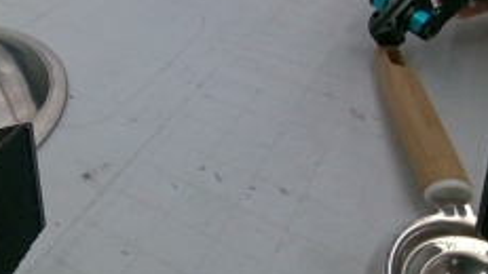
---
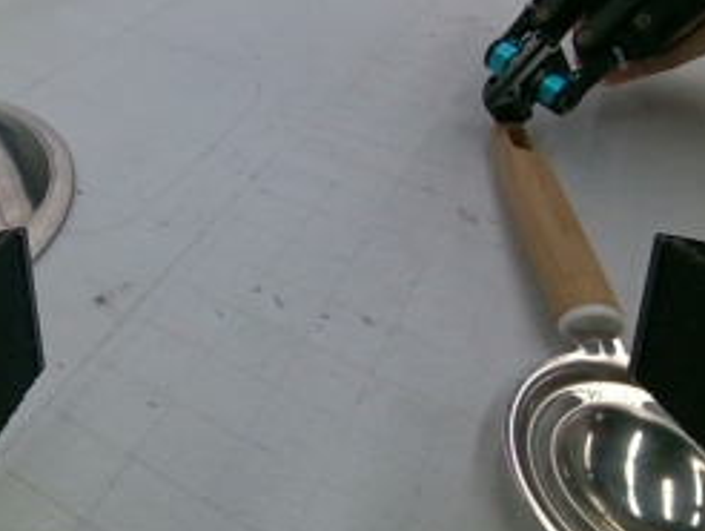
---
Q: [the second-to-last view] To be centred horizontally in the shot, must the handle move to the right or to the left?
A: left
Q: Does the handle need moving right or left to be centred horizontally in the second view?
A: left
